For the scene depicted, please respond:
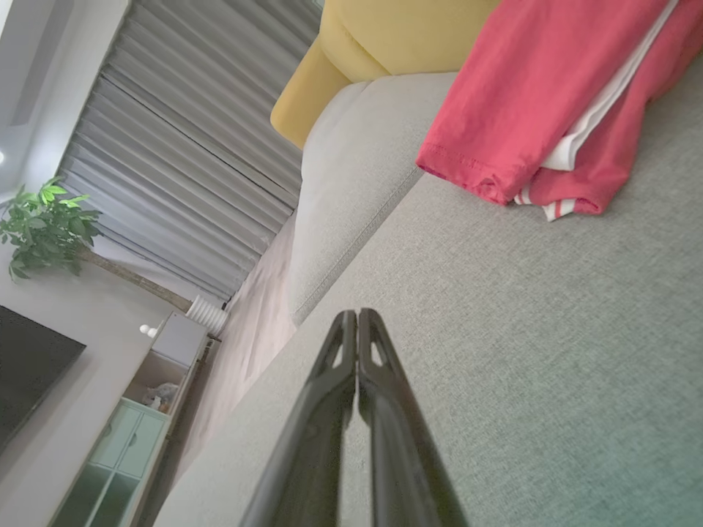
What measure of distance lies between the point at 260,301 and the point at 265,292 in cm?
8.1

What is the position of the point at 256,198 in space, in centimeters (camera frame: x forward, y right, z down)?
(369.1, -95.1, -64.7)

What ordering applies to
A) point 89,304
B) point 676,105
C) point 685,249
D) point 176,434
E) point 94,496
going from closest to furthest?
point 685,249 → point 676,105 → point 94,496 → point 176,434 → point 89,304

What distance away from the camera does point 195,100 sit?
329.6 centimetres

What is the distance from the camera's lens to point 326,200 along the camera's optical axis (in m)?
0.798

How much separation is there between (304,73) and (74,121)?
7.341ft

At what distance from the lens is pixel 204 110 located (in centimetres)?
333.6

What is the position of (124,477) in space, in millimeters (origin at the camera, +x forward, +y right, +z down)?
(1812, -1212, 1142)

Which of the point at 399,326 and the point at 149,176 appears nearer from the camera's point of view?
the point at 399,326

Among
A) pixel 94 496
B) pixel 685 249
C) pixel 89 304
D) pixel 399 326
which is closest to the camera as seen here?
pixel 685 249

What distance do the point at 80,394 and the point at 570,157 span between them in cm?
299.0

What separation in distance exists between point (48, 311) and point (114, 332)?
0.463 m

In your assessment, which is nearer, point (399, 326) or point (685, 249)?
point (685, 249)

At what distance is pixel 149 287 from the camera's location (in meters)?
3.276

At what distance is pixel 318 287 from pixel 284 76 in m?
3.165

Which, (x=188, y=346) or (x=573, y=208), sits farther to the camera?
(x=188, y=346)

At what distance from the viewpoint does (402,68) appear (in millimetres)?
1173

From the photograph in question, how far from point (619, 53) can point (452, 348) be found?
0.560 feet

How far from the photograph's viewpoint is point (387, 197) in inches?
22.99

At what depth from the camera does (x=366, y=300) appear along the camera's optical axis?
31.8cm

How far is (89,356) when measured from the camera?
2554mm

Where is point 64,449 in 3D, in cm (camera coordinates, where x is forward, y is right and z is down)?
(198.8, -168.8, 108.9)

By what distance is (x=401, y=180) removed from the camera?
57.5cm
